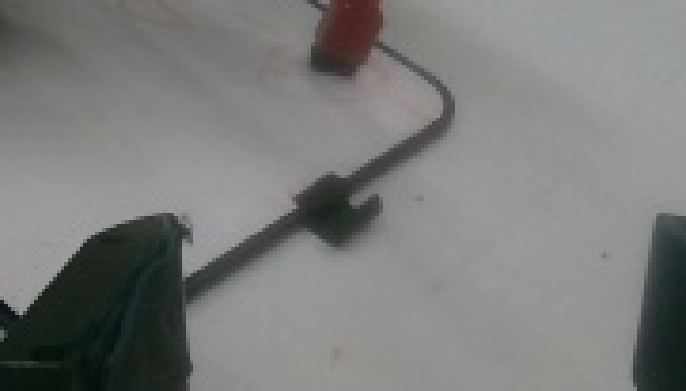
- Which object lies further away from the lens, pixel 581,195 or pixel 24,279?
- Pixel 581,195.
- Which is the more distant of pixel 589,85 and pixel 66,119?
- Pixel 589,85.
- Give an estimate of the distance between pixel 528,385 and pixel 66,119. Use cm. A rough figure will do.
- 14 centimetres.
